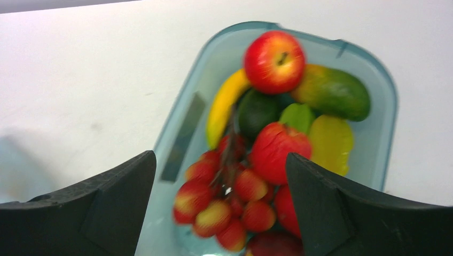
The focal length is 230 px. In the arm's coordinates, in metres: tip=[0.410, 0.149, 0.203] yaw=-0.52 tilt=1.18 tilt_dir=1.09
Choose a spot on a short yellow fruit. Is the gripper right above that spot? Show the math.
Short yellow fruit: pixel (224, 104)
Where the gripper would land: (233, 177)
Offset right in the picture: about -0.014 m
Offset up in the picture: about 0.106 m
Picture right, in the arm's axes = (cos(yaw), sin(yaw)) = (cos(-0.52), sin(-0.52)) = (0.868, -0.497)
Picture up, in the arm's axes = (-sin(yaw), cos(yaw)) = (0.497, 0.868)
Move = offset right * picture right + offset up * picture up = -0.014 * (0.868, -0.497) + 0.106 * (0.497, 0.868) = (0.041, 0.099) m
New position = tip + move = (0.410, 0.149) + (0.041, 0.099) = (0.451, 0.248) m
Length of the move = sqrt(0.041^2 + 0.099^2) = 0.107 m
Lined up (within 0.02 m)? 0.107 >= 0.02, so no
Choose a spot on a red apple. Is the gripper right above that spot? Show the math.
Red apple: pixel (274, 61)
Where the gripper would land: (233, 177)
Offset right in the picture: about 0.053 m
Offset up in the picture: about 0.129 m
Picture right, in the arm's axes = (cos(yaw), sin(yaw)) = (cos(-0.52), sin(-0.52)) = (0.868, -0.497)
Picture up, in the arm's axes = (-sin(yaw), cos(yaw)) = (0.497, 0.868)
Move = offset right * picture right + offset up * picture up = 0.053 * (0.868, -0.497) + 0.129 * (0.497, 0.868) = (0.110, 0.086) m
New position = tip + move = (0.410, 0.149) + (0.110, 0.086) = (0.520, 0.235) m
Length of the move = sqrt(0.110^2 + 0.086^2) = 0.140 m
Lined up (within 0.02 m)? 0.140 >= 0.02, so no
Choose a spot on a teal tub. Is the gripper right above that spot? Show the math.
Teal tub: pixel (235, 29)
Where the gripper would land: (233, 177)
Offset right in the picture: about 0.006 m
Offset up in the picture: about 0.199 m
Picture right, in the arm's axes = (cos(yaw), sin(yaw)) = (cos(-0.52), sin(-0.52)) = (0.868, -0.497)
Picture up, in the arm's axes = (-sin(yaw), cos(yaw)) = (0.497, 0.868)
Move = offset right * picture right + offset up * picture up = 0.006 * (0.868, -0.497) + 0.199 * (0.497, 0.868) = (0.104, 0.170) m
New position = tip + move = (0.410, 0.149) + (0.104, 0.170) = (0.514, 0.319) m
Length of the move = sqrt(0.104^2 + 0.170^2) = 0.199 m
Lined up (within 0.02 m)? 0.199 >= 0.02, so no
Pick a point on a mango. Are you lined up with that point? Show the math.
Mango: pixel (331, 90)
Where the gripper would land: (233, 177)
Offset right in the picture: about 0.124 m
Offset up in the picture: about 0.103 m
Picture right, in the arm's axes = (cos(yaw), sin(yaw)) = (cos(-0.52), sin(-0.52)) = (0.868, -0.497)
Picture up, in the arm's axes = (-sin(yaw), cos(yaw)) = (0.497, 0.868)
Move = offset right * picture right + offset up * picture up = 0.124 * (0.868, -0.497) + 0.103 * (0.497, 0.868) = (0.159, 0.028) m
New position = tip + move = (0.410, 0.149) + (0.159, 0.028) = (0.569, 0.177) m
Length of the move = sqrt(0.159^2 + 0.028^2) = 0.161 m
Lined up (within 0.02 m)? 0.161 >= 0.02, so no
